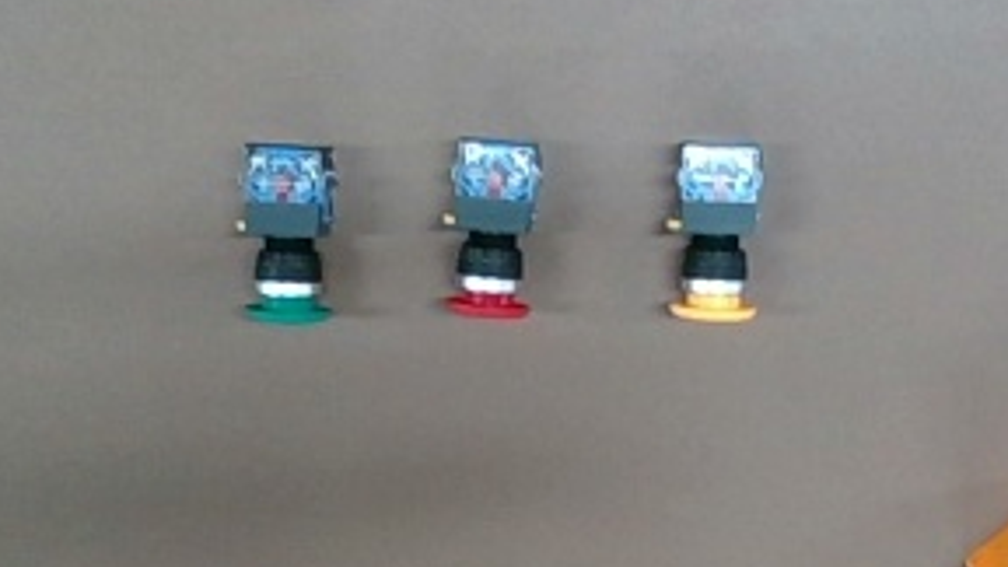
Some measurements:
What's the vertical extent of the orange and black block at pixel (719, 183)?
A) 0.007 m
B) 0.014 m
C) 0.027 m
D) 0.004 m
C
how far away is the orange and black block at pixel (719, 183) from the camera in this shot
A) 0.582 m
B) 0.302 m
A
